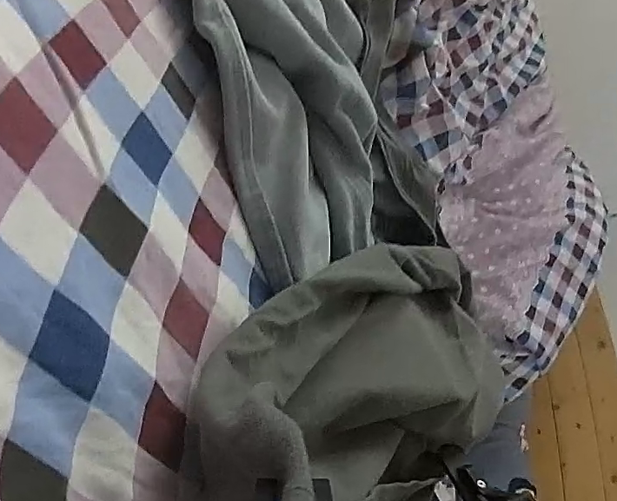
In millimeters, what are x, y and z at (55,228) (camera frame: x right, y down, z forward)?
(-76, -9, 149)

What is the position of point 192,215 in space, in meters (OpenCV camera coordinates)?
(-0.050, -0.016, 0.230)

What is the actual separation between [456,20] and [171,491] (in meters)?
0.72

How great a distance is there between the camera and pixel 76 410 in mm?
136

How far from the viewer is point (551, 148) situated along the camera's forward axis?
0.89 metres

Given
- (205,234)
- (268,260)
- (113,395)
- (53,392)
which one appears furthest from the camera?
(268,260)

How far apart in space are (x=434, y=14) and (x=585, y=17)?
70.2cm

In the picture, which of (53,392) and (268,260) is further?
(268,260)

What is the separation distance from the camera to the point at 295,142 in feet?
0.95

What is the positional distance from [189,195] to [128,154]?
4.1cm

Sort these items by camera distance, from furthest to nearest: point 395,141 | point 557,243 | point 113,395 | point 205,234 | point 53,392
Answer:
point 557,243 > point 395,141 > point 205,234 > point 113,395 > point 53,392

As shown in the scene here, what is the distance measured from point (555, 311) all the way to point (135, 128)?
77.7cm

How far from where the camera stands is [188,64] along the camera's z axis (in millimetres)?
259

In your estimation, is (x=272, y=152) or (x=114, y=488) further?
(x=272, y=152)

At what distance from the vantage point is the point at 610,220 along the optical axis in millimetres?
1500

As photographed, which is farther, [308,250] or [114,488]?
[308,250]

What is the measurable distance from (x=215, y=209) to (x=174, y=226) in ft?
0.14

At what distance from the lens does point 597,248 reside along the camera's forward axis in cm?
85.1

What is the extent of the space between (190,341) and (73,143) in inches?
3.49

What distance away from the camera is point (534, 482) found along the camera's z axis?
104.4 cm

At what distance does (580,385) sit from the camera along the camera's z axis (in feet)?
3.80

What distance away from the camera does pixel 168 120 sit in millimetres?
228

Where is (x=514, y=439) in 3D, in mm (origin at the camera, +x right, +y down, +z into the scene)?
(409, 354, 940)
